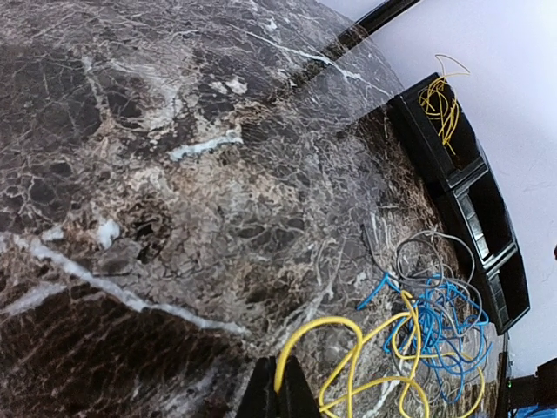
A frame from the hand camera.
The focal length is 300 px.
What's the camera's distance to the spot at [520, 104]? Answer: The distance from the camera to the spot at [520, 104] is 16.1 inches.
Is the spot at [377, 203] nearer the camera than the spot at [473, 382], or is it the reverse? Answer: Of the spot at [377, 203] and the spot at [473, 382], nearest the camera position is the spot at [377, 203].
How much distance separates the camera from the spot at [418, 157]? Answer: The camera sees the spot at [418, 157] at a depth of 12.3 inches.
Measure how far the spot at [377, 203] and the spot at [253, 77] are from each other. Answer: The estimated distance from the spot at [253, 77] to the spot at [377, 203] is 5.0 inches.
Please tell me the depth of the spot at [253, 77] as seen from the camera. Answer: The range from the camera to the spot at [253, 77] is 6.7 inches.
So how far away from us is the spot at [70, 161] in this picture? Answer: As far as I can tell, the spot at [70, 161] is 3.3 inches from the camera.
